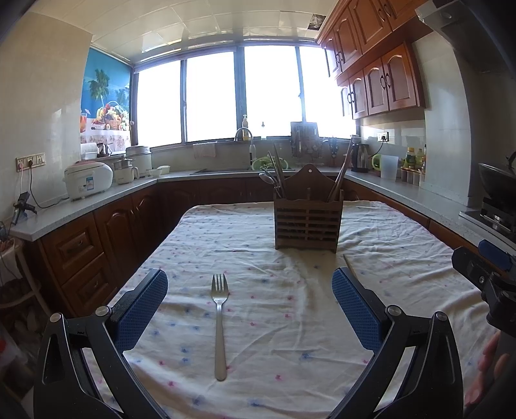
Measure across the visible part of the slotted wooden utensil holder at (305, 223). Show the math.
True size ≈ 19.1 cm
Edges: (305, 248), (310, 164)
Size in the image = √((310 − 305)² + (248 − 164)²) = 84 px
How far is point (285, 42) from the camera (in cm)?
162.2
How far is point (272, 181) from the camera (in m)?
0.40
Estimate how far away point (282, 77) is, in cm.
181.6
